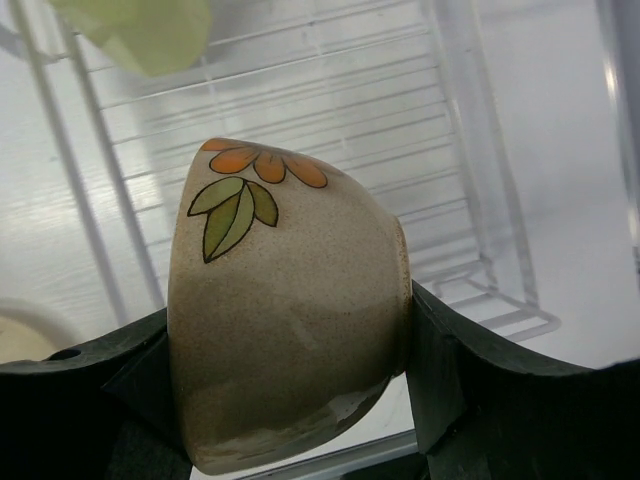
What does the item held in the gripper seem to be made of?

Glazed ceramic

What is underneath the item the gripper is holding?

A wire rack

does the spot at pixel (191, 302) sit further than 0.047 m away from the lens

yes

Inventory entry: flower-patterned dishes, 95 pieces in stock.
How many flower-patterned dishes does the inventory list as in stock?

The inventory lists 95 pieces in stock.

Please tell me the depth of the spot at pixel (242, 265) as seen from the camera.

The depth is 0.100 m.

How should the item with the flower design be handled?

Gently, without dropping it

Need depth of the speckled bowl @ (286, 299) from the camera.

Around 0.102 m.

Given 0.64 m, is the spot at pixel (42, 336) nearer the camera than that?

yes

